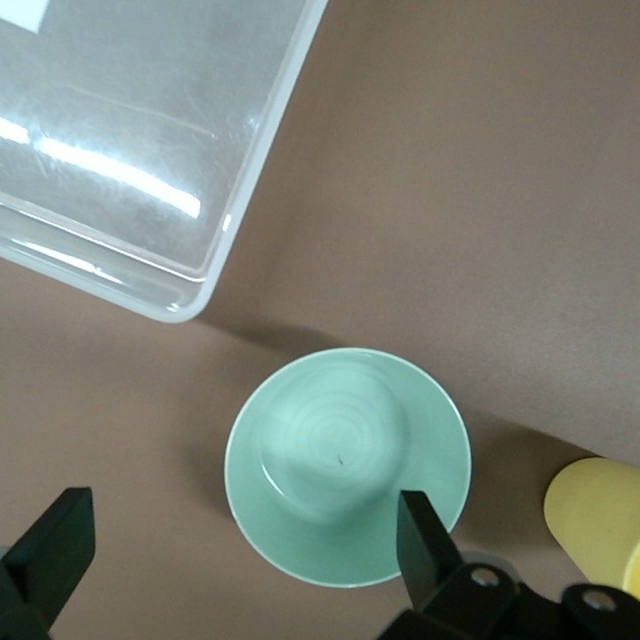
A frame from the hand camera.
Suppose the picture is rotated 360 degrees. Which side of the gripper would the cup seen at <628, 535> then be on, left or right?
right

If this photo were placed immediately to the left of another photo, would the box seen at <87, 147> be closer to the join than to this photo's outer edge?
no

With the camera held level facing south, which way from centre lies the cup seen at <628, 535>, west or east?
west

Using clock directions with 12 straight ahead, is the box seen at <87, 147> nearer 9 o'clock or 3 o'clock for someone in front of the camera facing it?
3 o'clock

